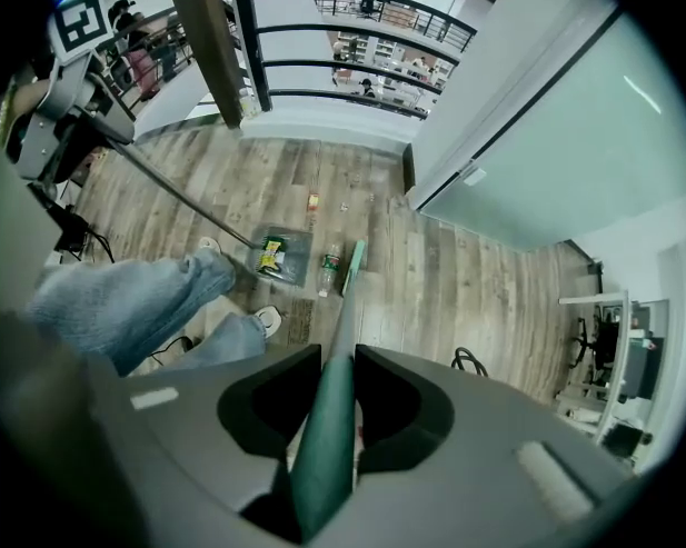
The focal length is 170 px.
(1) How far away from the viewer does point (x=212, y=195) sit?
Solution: 29.6 inches, roughly.
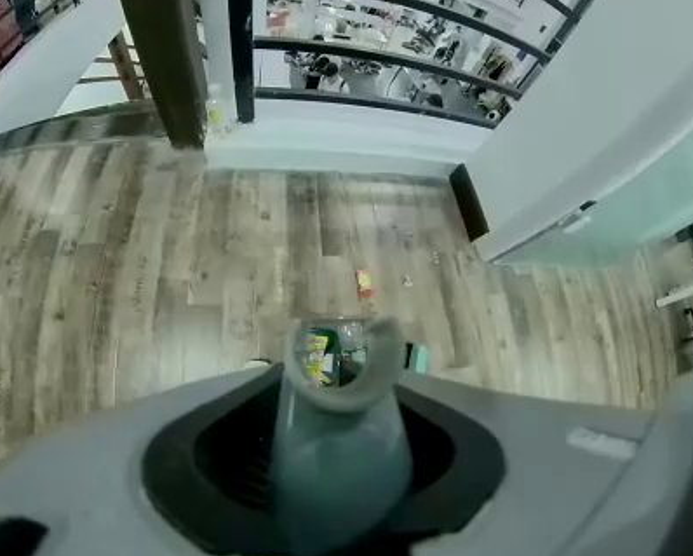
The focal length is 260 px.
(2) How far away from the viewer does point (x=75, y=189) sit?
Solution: 26.5 inches, roughly.
